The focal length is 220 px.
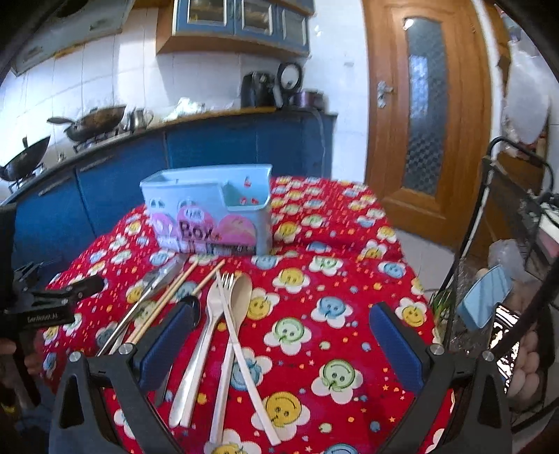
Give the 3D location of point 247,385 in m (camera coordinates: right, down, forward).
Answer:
(-0.024, 0.103, 0.129)

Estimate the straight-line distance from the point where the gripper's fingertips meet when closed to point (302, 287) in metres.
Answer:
0.103

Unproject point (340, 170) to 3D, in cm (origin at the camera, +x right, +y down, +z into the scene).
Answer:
(47.4, -57.3, 158.7)

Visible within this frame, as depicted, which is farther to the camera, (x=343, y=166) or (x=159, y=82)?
(x=343, y=166)

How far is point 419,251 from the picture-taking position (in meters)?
1.211

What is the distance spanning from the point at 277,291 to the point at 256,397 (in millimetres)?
118

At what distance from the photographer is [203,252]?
29.5cm

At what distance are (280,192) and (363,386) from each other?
410mm

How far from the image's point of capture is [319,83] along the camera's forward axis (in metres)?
1.309

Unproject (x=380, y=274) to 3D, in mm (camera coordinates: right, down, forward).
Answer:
(122, 38, 238)

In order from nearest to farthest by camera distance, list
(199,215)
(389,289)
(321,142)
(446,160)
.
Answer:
(389,289) → (199,215) → (446,160) → (321,142)

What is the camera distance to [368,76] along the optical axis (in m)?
1.041

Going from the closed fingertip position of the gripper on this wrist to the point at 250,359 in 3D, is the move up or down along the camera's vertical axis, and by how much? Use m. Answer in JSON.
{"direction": "down", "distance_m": 0.060}

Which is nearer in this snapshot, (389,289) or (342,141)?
(389,289)

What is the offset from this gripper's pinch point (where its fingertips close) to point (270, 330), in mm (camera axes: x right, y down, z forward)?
(-10, 44, 54)

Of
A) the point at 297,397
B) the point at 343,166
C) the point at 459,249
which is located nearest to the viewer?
the point at 297,397

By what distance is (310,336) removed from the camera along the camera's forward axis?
0.575 ft

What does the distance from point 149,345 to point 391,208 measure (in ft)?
5.285

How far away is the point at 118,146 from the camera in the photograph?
548 millimetres

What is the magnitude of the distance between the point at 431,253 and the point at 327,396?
1.444 metres

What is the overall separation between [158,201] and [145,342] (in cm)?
24.8

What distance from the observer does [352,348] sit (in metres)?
0.161

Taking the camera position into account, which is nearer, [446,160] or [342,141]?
[446,160]

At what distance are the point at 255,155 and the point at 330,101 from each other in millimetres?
854

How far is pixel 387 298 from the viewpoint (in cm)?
20.6

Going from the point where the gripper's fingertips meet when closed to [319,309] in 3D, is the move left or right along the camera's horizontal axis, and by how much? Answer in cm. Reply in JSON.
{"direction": "right", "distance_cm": 3.7}

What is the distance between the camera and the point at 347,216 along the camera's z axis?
364 mm
